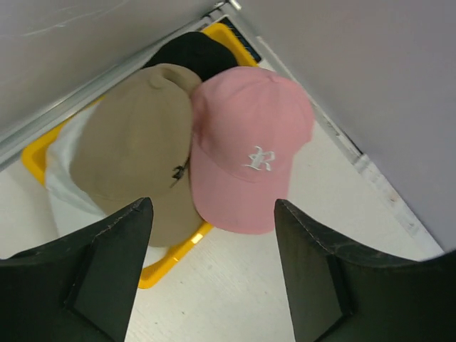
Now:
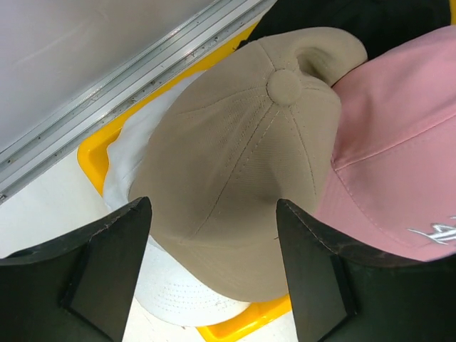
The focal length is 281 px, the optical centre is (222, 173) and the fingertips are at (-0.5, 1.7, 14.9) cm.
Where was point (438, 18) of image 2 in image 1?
[229, 63]
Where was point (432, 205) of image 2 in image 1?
[243, 143]
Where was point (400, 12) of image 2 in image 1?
[211, 60]
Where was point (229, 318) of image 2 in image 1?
[152, 263]
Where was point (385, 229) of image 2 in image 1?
[231, 171]
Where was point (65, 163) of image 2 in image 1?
out of view
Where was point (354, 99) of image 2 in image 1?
[199, 101]
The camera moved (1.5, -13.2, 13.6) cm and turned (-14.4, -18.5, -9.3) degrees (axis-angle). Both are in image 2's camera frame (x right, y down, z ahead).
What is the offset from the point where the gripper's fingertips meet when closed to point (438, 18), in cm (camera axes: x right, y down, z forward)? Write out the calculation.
Same point in image 1: (229, 63)
Lens distortion: small
With the camera's turn undone = (229, 63) rotated by (14.4, 18.5, 9.3) degrees = (362, -32)
Shift in x = 362 - 438 = -76 px
Pixels from centre = 362 - 222 = 140 px
Depth = (focal length * move right - pixels from centre * move ahead) / shift = (281 * 1.5 - 140 * 13.6) / (-76) = (421.5 - 1904) / (-76) = -1482.5 / (-76) = 19.5 cm
Right of the camera ~ 15.2 cm
Down from the camera ~ -10.9 cm
From the fingertips = (right, down, depth) - fingertips = (15.2, -10.9, 19.5) - (-0.5, 1.7, 14.9) = (15.7, -12.6, 4.6) cm
Is that point where the fingertips would close? no
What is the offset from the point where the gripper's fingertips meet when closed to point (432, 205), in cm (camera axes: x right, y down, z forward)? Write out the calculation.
Same point in image 1: (243, 143)
Lens distortion: small
With the camera's turn undone = (243, 143) rotated by (14.4, 18.5, 9.3) degrees = (357, 74)
Shift in y = 74 - 205 = -131 px
Pixels from centre = 74 - 173 = -99 px
Depth = (focal length * move down - pixels from centre * move ahead) / shift = (281 * (-13.2) - (-99) * 13.6) / (-131) = (-3709.2 - (-1346.4)) / (-131) = -2362.8 / (-131) = 18.0 cm
Right of the camera ~ 13.6 cm
Down from the camera ~ 2.1 cm
From the fingertips = (right, down, depth) - fingertips = (13.6, 2.1, 18.0) - (-0.5, 1.7, 14.9) = (14.1, 0.4, 3.1) cm
Is that point where the fingertips would close? no
